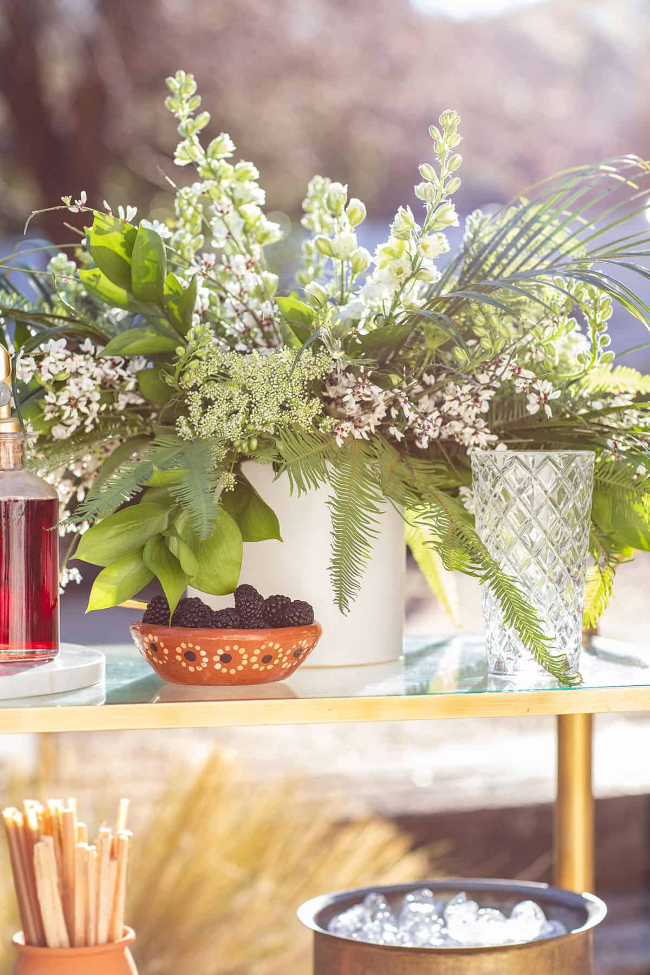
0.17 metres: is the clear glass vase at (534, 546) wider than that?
Nope.
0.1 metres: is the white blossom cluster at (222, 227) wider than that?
Nope.
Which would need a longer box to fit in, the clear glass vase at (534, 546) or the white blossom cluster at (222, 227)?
white blossom cluster
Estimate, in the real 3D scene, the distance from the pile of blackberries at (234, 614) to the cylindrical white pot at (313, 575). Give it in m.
0.12
